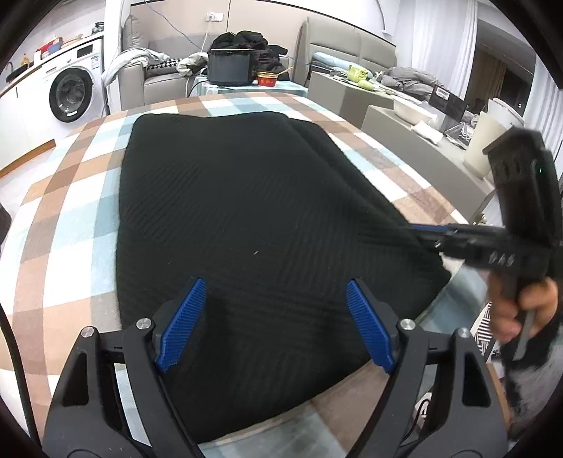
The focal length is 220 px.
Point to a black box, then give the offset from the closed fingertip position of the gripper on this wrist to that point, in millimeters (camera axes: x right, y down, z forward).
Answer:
(231,67), offset (-239, -873, 817)

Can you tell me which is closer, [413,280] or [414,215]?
[413,280]

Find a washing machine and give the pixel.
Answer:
[72,92]

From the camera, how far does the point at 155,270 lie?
0.486ft

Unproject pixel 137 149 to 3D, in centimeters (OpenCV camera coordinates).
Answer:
(-19.2, -9.9, 24.5)

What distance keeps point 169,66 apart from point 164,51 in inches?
26.35

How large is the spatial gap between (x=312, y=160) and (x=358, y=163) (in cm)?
13.9

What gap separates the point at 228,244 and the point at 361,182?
18.2 centimetres

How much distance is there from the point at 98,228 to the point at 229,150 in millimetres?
192

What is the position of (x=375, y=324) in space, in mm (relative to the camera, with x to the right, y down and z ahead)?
(43, 45, 78)

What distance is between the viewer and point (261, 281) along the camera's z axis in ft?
0.52

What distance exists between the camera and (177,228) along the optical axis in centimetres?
17.7

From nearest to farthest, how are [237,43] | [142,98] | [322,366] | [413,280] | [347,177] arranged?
[322,366] < [413,280] < [347,177] < [142,98] < [237,43]

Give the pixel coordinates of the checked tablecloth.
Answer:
[70, 229]

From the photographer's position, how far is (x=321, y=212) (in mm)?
213

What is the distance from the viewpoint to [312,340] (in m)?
0.14

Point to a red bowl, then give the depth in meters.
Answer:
(266,79), 1.081 meters

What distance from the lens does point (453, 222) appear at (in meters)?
0.27

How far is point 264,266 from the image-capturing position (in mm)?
166

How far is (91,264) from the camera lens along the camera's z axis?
0.15m

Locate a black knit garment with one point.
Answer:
(229, 197)
